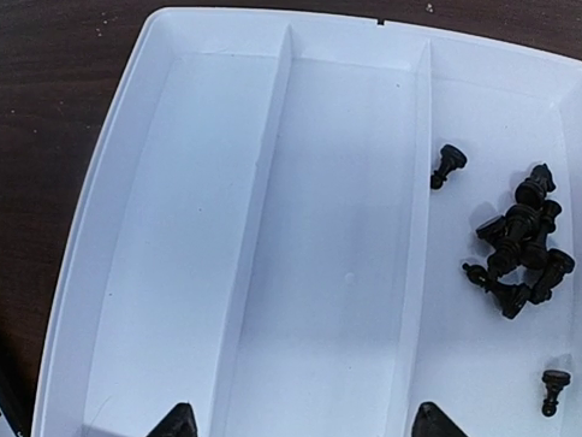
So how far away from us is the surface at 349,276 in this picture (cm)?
20.1 centimetres

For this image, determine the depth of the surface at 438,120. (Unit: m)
0.222 metres

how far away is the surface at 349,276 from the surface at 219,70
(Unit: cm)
14.7 centimetres

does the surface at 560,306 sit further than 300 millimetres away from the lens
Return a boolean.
False

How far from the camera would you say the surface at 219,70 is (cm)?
24.0 centimetres

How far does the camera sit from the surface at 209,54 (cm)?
24.4 centimetres

